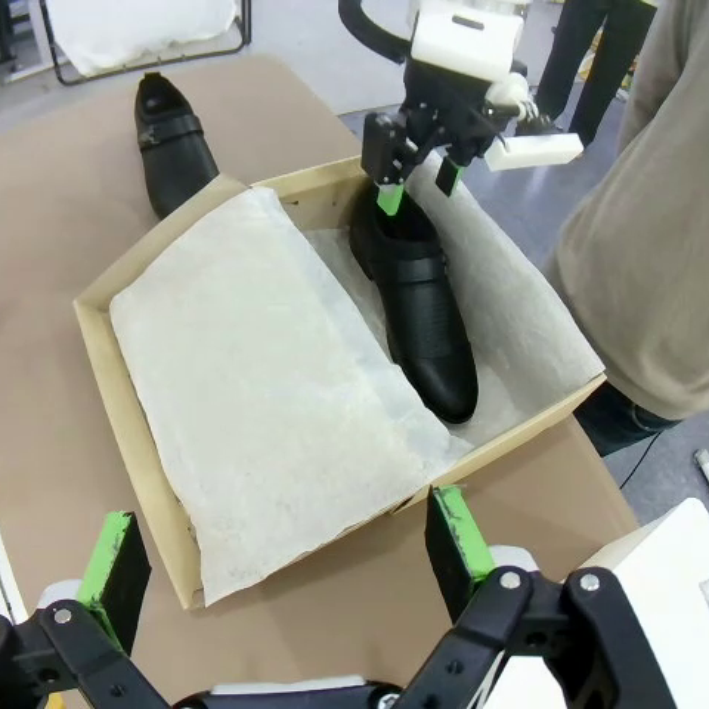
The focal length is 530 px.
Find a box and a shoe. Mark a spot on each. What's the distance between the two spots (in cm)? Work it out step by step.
Box: pixel (315, 195), depth ≈ 55.0 cm
Shoe: pixel (398, 251), depth ≈ 51.4 cm
Difference across the image ≈ 10.5 cm
Depth difference = 55.0 - 51.4 = 3.6 cm
Distance = √(difference across the image² + depth difference²) = √(10.5² + 3.6²) = 11.1 cm
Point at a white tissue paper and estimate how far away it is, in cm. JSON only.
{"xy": [288, 429], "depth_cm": 42.9}
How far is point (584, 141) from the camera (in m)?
2.162
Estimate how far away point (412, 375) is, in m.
0.522
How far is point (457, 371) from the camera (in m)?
0.514
